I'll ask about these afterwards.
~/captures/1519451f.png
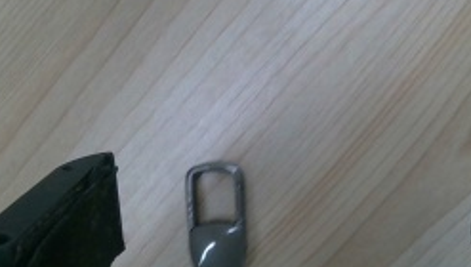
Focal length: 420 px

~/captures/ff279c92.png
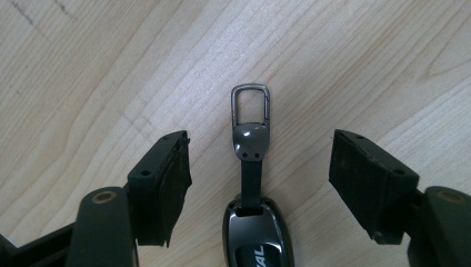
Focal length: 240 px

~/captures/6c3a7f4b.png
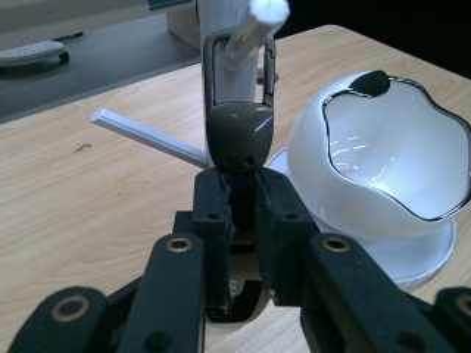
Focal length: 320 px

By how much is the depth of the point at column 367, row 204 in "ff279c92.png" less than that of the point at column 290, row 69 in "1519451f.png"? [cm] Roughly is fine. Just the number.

7

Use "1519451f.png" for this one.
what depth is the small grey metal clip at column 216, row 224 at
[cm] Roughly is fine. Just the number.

15

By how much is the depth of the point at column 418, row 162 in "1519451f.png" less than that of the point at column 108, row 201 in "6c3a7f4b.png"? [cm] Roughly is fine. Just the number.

15

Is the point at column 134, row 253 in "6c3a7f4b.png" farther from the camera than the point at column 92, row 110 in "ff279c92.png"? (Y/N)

Y.

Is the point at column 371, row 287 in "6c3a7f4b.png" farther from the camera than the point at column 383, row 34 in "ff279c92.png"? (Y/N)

N.

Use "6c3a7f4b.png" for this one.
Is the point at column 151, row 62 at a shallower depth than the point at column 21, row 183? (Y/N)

N.

